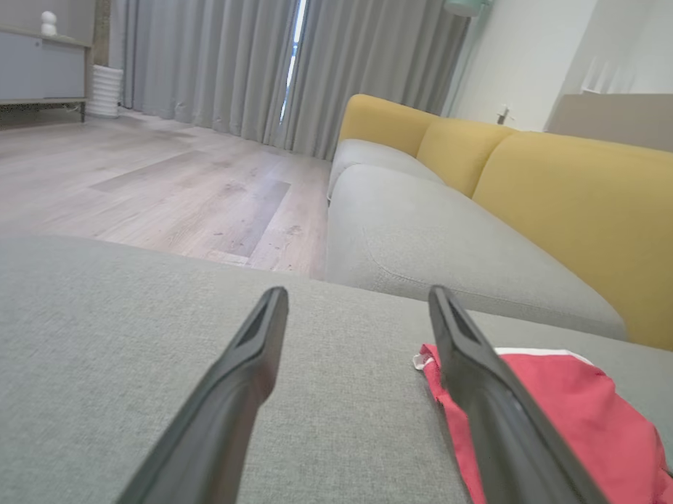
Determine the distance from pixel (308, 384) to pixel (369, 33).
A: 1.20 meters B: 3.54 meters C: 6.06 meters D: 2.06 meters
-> B
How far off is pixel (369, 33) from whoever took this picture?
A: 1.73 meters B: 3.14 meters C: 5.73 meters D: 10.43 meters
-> B
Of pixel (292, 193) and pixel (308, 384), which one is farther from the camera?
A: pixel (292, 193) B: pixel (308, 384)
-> A
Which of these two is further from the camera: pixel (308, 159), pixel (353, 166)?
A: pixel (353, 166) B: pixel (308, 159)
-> B
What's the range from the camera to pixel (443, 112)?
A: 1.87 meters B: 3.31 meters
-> B
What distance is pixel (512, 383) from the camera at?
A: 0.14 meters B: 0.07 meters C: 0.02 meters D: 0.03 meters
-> B
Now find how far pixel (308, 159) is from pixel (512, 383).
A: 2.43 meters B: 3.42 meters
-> B
